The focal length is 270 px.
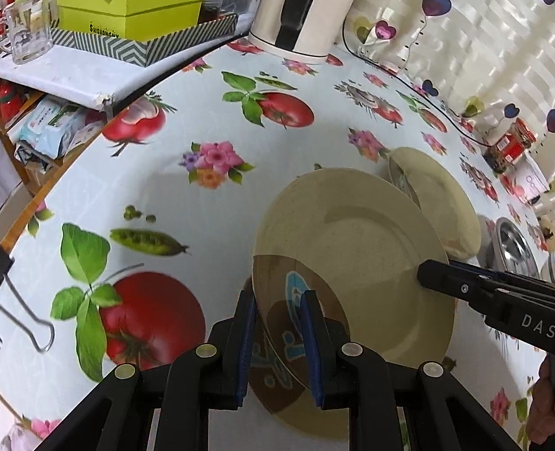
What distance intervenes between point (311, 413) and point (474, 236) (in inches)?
10.25

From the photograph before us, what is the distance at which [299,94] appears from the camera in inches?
12.15

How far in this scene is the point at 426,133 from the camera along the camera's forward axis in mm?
382

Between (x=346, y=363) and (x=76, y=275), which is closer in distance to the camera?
(x=346, y=363)

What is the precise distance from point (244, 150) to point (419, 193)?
192 millimetres

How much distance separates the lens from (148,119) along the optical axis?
218mm

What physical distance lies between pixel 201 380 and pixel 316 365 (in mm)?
34

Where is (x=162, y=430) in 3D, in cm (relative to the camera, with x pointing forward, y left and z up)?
(4.3, 2.6, -4.6)

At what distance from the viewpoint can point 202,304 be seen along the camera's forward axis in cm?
15.4

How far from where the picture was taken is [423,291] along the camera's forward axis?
0.533 feet

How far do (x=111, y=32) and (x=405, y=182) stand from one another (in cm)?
42.2

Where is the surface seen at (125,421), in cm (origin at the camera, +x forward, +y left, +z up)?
(4.4, 3.7, -4.7)

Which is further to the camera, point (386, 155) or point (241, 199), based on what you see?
point (386, 155)

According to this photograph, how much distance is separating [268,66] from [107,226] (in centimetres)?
30.2

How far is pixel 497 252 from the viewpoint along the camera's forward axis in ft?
0.752

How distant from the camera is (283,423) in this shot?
0.416ft

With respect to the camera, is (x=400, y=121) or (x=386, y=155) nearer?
(x=386, y=155)

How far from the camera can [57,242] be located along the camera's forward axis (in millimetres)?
140

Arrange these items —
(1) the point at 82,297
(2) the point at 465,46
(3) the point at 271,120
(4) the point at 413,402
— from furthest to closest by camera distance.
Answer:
1. (2) the point at 465,46
2. (3) the point at 271,120
3. (1) the point at 82,297
4. (4) the point at 413,402

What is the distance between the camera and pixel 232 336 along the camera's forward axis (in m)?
0.083

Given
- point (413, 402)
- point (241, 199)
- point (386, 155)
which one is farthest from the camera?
point (386, 155)

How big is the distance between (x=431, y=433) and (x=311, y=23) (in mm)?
444

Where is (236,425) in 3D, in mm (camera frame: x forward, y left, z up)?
(120, 23, -113)
